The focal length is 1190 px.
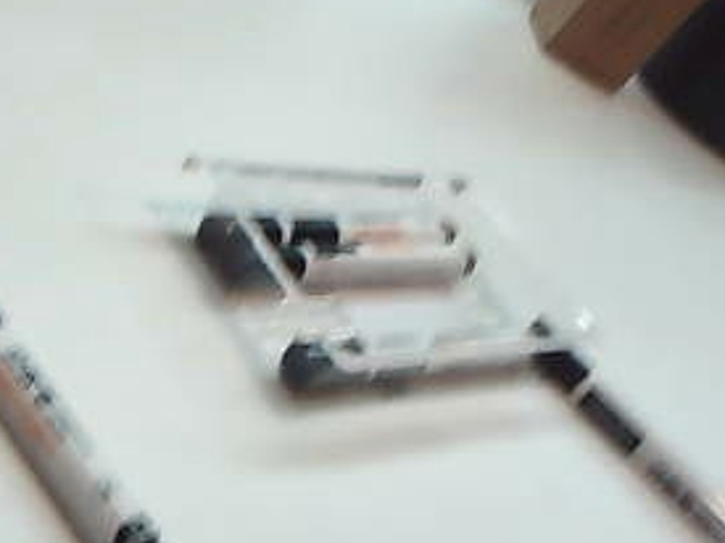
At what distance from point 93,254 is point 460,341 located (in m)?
0.152

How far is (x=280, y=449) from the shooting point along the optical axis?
1.302 feet

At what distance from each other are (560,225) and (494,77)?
0.496 feet

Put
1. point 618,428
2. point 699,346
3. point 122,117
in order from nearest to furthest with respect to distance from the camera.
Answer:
point 122,117 < point 618,428 < point 699,346

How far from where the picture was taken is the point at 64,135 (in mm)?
447

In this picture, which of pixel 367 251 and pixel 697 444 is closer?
pixel 367 251

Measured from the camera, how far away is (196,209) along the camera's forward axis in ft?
1.528

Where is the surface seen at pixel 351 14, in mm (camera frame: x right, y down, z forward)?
(-5, -155, 715)

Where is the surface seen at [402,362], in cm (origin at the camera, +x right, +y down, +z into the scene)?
(1.4, 3.3, 44.6)

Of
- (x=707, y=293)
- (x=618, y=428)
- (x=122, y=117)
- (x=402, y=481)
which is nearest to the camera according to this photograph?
(x=402, y=481)

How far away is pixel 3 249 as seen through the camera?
38.2 cm

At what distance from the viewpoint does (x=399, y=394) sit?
0.460 meters

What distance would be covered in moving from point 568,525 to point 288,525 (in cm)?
13.3

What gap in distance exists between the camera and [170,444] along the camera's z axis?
367 millimetres

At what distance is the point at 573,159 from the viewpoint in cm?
74.4

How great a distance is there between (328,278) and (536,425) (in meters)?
0.106

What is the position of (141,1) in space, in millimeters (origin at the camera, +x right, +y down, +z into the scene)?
(-107, -131, 566)

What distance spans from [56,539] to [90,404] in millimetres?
51

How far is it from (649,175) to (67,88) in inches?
17.68

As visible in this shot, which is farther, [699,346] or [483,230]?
[699,346]

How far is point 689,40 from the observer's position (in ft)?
3.075

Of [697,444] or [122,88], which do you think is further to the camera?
[697,444]

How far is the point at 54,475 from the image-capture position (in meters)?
0.323
